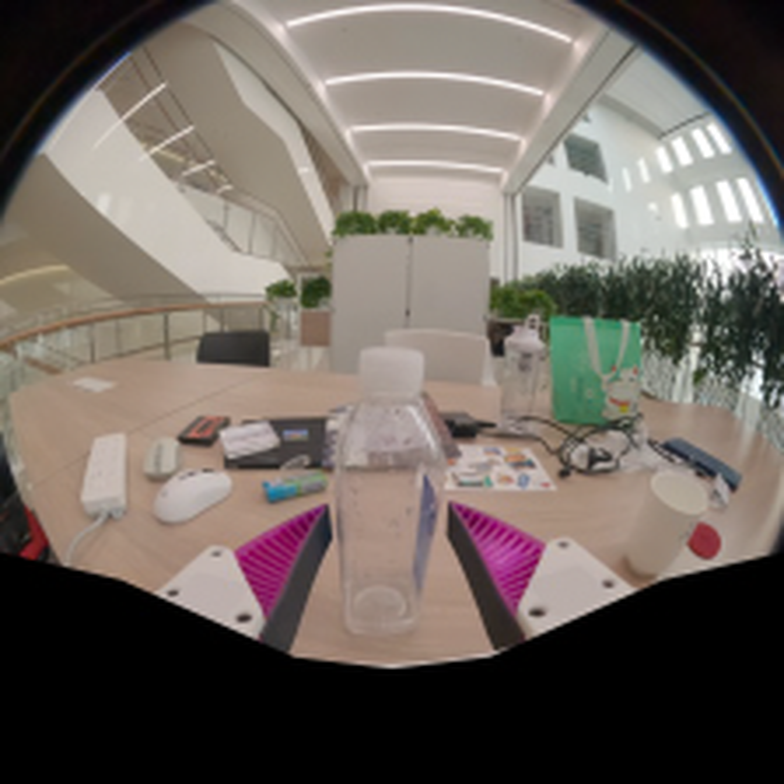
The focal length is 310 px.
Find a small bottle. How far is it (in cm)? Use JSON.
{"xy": [390, 463], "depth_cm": 13.5}
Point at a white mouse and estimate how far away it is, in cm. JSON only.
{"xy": [187, 495], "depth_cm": 27.7}
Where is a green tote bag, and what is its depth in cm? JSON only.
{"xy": [593, 362], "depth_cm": 59.6}
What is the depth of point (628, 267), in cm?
252.4
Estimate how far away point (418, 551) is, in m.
0.148
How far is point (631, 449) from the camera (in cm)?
46.6
